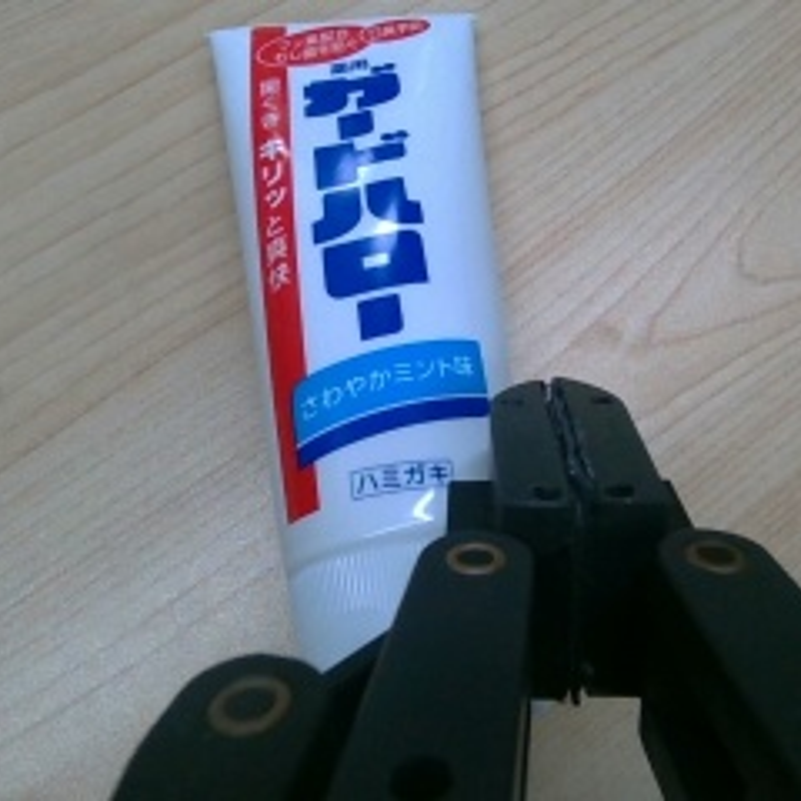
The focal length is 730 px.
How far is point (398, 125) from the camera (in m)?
0.14
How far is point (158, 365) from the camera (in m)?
0.15
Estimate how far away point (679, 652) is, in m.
0.07
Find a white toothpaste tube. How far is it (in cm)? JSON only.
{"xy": [348, 95], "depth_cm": 14.7}
